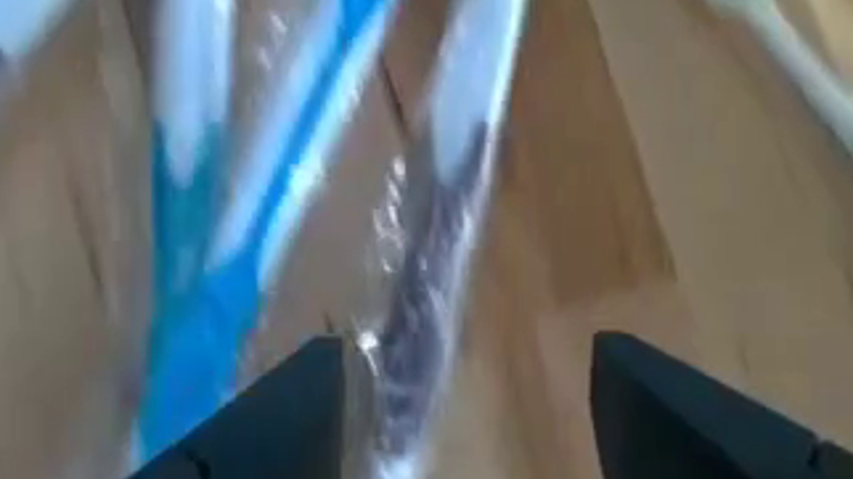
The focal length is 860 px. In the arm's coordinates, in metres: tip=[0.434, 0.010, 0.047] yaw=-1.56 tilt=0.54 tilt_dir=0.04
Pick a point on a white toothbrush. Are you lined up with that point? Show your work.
White toothbrush: pixel (438, 244)
Where the gripper would land: (463, 365)
Error right in the image ≈ -0.005 m
Error up in the image ≈ 0.022 m
Image right, in the arm's axes = (cos(yaw), sin(yaw)) = (cos(-1.56), sin(-1.56)) = (0.011, -1.000)
Image up, in the arm's axes = (-sin(yaw), cos(yaw)) = (1.000, 0.011)
Move = error right × image right + error up × image up = -0.005 × (0.011, -1.000) + 0.022 × (1.000, 0.011) = (0.022, 0.005) m
New position = tip + move = (0.434, 0.010) + (0.022, 0.005) = (0.456, 0.015) m
Distance to move = √(0.022² + 0.005²) = 0.023 m
Lined up (within 0.02 m)? 0.023 ≥ 0.02, so no
